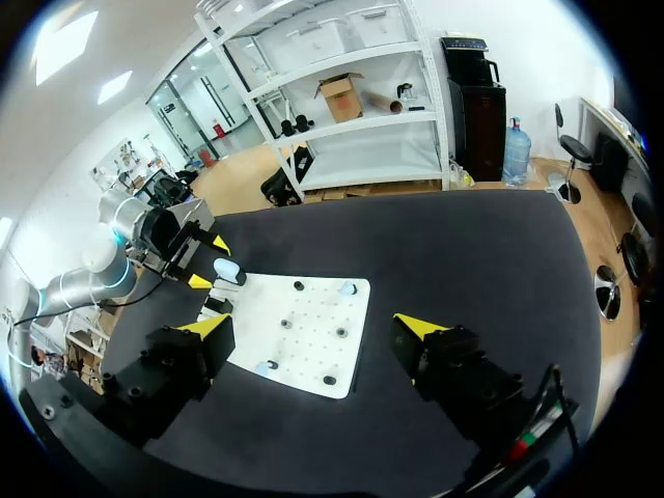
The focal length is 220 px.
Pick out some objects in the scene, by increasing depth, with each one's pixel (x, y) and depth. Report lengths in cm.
1. white pegboard: [302, 333], 27.1 cm
2. light blue plastic part: [227, 270], 34.1 cm
3. brown cardboard tube: [393, 106], 104.4 cm
4. cardboard box: [340, 94], 104.6 cm
5. white metal shelf: [372, 118], 107.8 cm
6. black dumbbell: [303, 125], 130.0 cm
7. black dumbbell: [287, 128], 133.8 cm
8. white metal shelf: [388, 162], 148.3 cm

